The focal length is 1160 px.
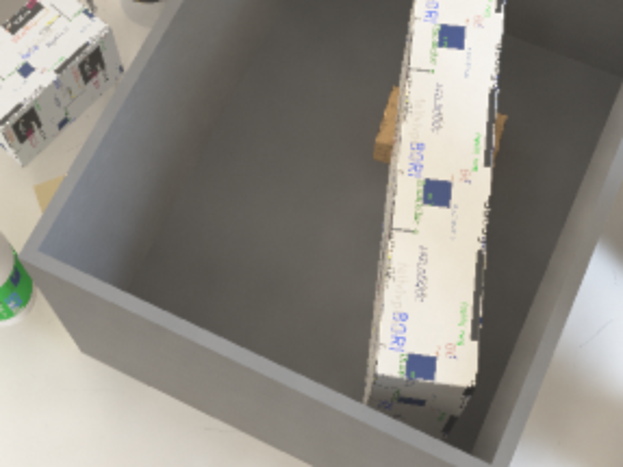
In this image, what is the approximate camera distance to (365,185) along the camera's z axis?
0.926 m

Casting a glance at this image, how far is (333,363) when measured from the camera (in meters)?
0.875

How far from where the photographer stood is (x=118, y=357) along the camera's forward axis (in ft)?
2.691

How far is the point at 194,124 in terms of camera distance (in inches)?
34.61

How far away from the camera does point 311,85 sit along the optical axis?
95.7 centimetres

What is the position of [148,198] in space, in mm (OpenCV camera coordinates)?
(-120, -26, 846)

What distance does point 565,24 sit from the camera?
928mm

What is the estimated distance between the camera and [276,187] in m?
0.924

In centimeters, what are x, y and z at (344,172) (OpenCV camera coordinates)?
(2.5, -4.9, 93.0)

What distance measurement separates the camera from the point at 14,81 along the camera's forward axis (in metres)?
0.873

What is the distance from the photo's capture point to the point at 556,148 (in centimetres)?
93.8
